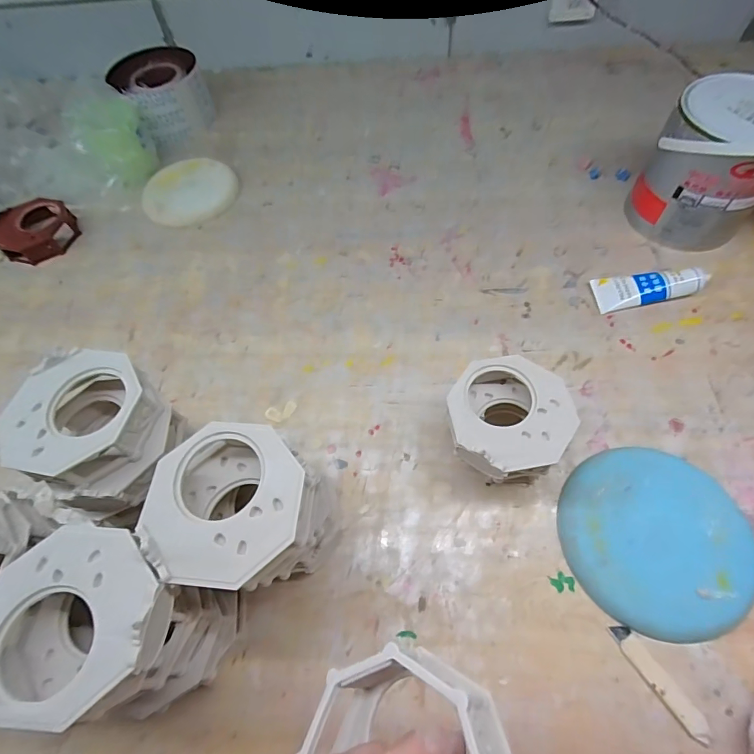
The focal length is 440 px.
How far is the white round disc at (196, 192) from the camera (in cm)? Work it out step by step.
Endpoints: (141, 203), (239, 182)
Actual size ≈ 17.2 cm
Size in pixels = √((239 - 141)² + (203 - 182)²) = 100 px
Depth = focal length × actual size / size in pixels = 440 × 17.2 / 100 = 75.7 cm
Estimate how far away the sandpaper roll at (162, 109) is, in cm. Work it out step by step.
Endpoints: (132, 53), (198, 147)
Actual size ≈ 21.4 cm
Size in pixels = √((198 - 132)² + (147 - 53)²) = 115 px
Depth = focal length × actual size / size in pixels = 440 × 21.4 / 115 = 81.9 cm
